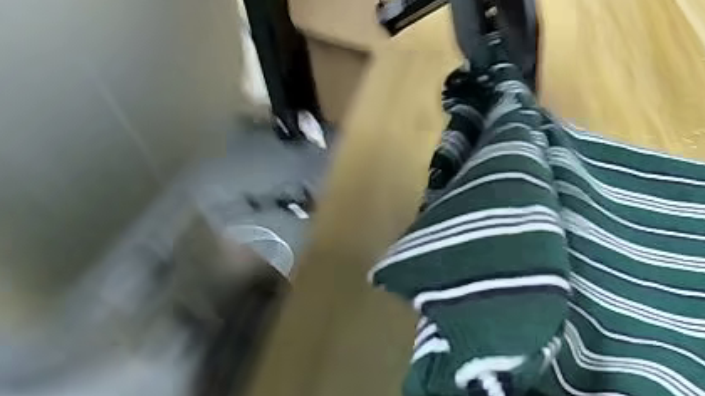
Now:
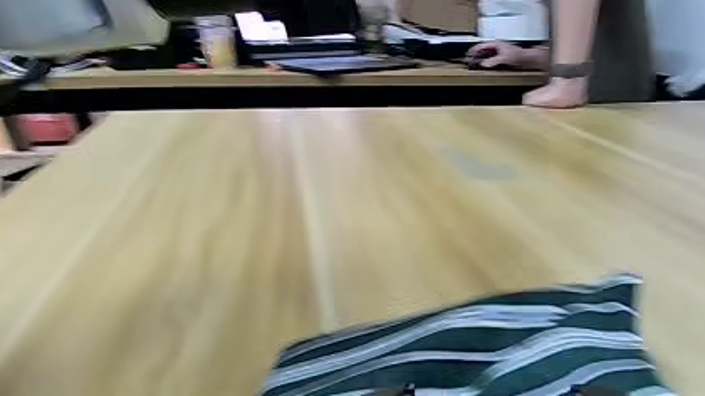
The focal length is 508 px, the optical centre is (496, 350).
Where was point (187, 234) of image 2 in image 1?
out of view
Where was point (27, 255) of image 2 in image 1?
hidden
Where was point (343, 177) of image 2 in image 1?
out of view
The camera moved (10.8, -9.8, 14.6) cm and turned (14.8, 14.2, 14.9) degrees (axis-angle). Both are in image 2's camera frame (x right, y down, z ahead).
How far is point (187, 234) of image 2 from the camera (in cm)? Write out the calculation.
In image 1: out of view, so can't triangulate
Estimated depth ≈ 35.1 cm
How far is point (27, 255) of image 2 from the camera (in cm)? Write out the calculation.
In image 1: hidden, so can't triangulate
Estimated depth ≈ 32.0 cm
